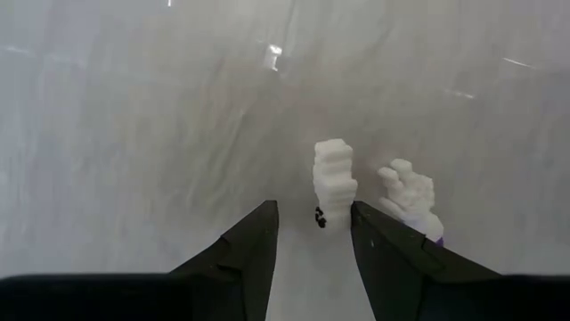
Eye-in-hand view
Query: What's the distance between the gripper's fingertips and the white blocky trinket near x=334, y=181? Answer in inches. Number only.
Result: 0.8
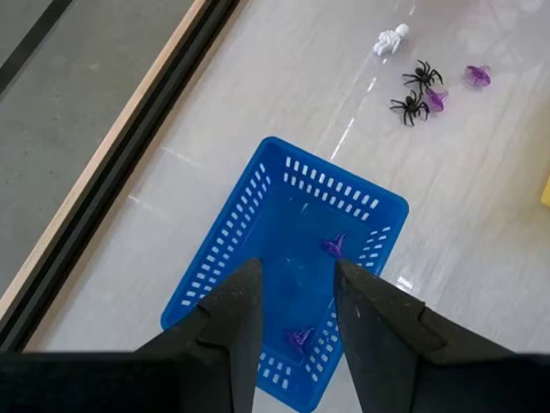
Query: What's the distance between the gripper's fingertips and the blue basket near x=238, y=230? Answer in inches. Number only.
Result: 7.3
